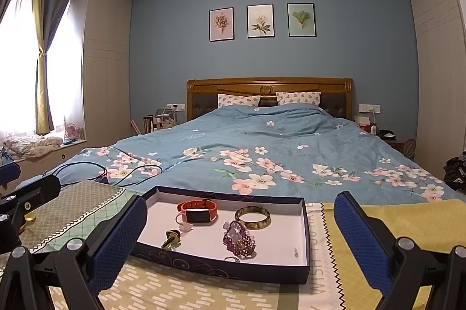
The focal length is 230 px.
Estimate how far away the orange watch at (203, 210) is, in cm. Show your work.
Physical size ≈ 6.4 cm
Opposite edges: (180, 212), (217, 209)
Apparent size = sqrt((217 - 180)^2 + (212 - 209)^2) = 37 px
Depth = focal length * physical size / apparent size = 230 * 6.4 / 37 = 39.8 cm
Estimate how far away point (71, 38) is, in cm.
203.6
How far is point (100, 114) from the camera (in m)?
2.40
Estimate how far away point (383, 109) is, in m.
2.17
